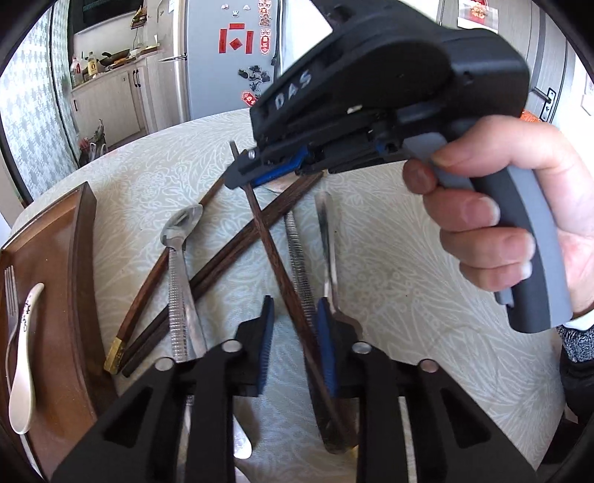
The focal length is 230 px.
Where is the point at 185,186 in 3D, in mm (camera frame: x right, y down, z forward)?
(-107, -58, 198)

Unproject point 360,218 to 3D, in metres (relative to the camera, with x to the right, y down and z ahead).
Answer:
(0.055, -0.023, 0.186)

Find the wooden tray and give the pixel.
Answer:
(80, 282)

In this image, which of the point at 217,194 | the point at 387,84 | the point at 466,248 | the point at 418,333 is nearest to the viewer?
the point at 387,84

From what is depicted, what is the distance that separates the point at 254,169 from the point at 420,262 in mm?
141

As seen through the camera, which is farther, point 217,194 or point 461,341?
point 217,194

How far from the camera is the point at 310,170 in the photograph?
0.425ft

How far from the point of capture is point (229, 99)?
70.5cm

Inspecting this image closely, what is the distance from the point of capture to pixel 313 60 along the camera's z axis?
2.45 inches

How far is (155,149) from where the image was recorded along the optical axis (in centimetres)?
25.1

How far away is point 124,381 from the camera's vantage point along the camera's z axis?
0.087 metres

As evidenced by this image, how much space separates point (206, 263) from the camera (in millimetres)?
141

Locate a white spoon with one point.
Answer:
[24,368]

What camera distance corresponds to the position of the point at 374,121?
85mm

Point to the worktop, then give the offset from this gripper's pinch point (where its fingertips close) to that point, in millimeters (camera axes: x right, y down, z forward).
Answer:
(408,297), offset (79, 1, 10)

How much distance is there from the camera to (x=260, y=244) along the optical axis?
0.526ft

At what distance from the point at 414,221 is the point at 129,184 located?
299 millimetres

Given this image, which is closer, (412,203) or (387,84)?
(387,84)

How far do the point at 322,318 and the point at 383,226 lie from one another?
118 mm

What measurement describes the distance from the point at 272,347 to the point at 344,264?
7.5 cm
